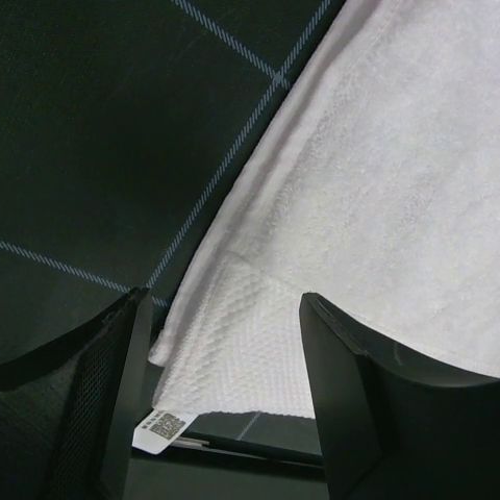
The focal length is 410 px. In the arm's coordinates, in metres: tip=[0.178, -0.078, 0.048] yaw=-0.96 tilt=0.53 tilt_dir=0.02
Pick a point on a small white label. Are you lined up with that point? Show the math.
Small white label: pixel (160, 427)
Going straight down, the gripper lands at: (198, 257)
Gap right in the image ~ -0.022 m
Gap up in the image ~ -0.103 m
Image right, in the arm's axes = (cos(yaw), sin(yaw)) = (cos(-0.96), sin(-0.96)) = (0.574, -0.819)
Image up, in the arm's axes = (-sin(yaw), cos(yaw)) = (0.819, 0.574)
Move = gap right * image right + gap up * image up = -0.022 * (0.574, -0.819) + (-0.103) * (0.819, 0.574) = (-0.097, -0.041) m
Goal = tip + move = (0.178, -0.078) + (-0.097, -0.041) = (0.081, -0.119) m
Length of the move = sqrt((-0.097)**2 + (-0.041)**2) = 0.105 m
Lined up (within 0.02 m)? 0.105 >= 0.02, so no
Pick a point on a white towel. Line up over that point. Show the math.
White towel: pixel (398, 193)
Going straight down, the gripper lands at: (198, 257)
Gap right in the image ~ 0.101 m
Gap up in the image ~ 0.022 m
Image right, in the arm's axes = (cos(yaw), sin(yaw)) = (cos(-0.96), sin(-0.96)) = (0.574, -0.819)
Image up, in the arm's axes = (-sin(yaw), cos(yaw)) = (0.819, 0.574)
Move = gap right * image right + gap up * image up = 0.101 * (0.574, -0.819) + 0.022 * (0.819, 0.574) = (0.076, -0.070) m
Goal = tip + move = (0.178, -0.078) + (0.076, -0.070) = (0.254, -0.148) m
Length of the move = sqrt(0.076**2 + (-0.070)**2) = 0.103 m
Already lined up (within 0.02 m)? 0.103 >= 0.02, so no
